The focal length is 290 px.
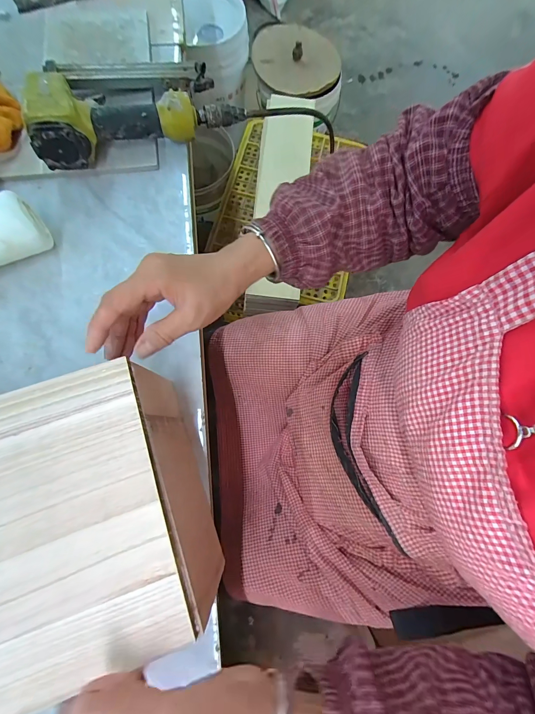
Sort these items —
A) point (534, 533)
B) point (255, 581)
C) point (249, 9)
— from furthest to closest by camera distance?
point (249, 9)
point (255, 581)
point (534, 533)

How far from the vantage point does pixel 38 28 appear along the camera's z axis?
432mm

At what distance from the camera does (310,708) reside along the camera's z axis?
0.19 meters

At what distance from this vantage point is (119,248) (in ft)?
1.22

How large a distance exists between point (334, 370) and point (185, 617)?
0.949ft

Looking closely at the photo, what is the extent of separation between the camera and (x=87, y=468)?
0.669ft

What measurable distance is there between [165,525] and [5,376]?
270 millimetres

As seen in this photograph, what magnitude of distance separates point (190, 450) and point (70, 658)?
164 mm

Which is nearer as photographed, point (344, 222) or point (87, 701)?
point (87, 701)

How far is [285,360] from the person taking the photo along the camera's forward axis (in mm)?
449

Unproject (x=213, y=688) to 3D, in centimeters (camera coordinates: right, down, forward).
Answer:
(-3.4, 20.8, 18.3)

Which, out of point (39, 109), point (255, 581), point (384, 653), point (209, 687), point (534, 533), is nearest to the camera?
point (534, 533)

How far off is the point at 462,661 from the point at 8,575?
34.0 cm

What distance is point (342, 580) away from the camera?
0.36 metres

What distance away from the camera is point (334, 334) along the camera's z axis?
42.3 centimetres

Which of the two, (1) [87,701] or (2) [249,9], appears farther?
(2) [249,9]

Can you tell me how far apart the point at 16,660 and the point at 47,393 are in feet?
0.53

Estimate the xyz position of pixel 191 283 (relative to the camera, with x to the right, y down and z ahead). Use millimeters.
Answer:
(-59, -57, 224)

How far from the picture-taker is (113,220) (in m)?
0.38

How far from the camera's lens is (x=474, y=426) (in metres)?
0.17

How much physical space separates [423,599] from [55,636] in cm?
36.1

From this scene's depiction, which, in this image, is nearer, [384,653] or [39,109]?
[384,653]

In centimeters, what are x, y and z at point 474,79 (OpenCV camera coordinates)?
(128.9, -172.6, 180.9)
